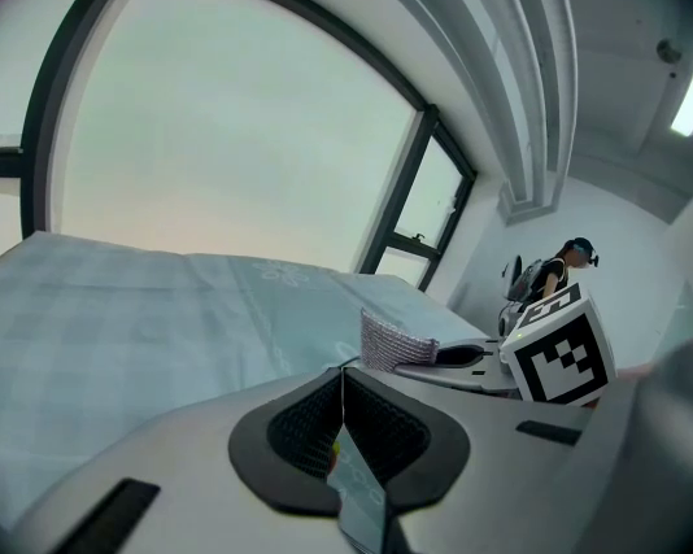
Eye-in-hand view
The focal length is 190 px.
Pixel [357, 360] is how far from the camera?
Approximately 321mm.
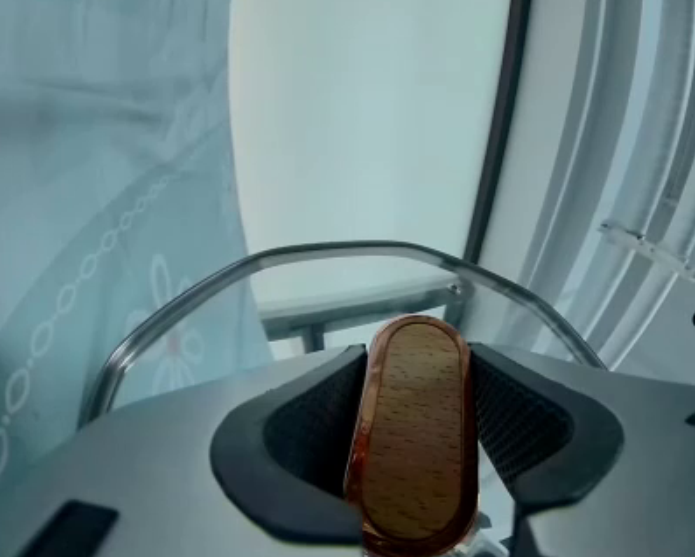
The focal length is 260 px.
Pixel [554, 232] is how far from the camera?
Approximately 954mm.
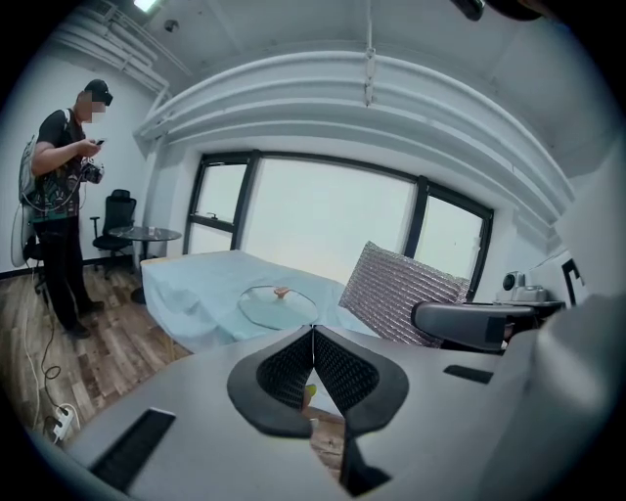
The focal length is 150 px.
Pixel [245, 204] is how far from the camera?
Approximately 1503mm.
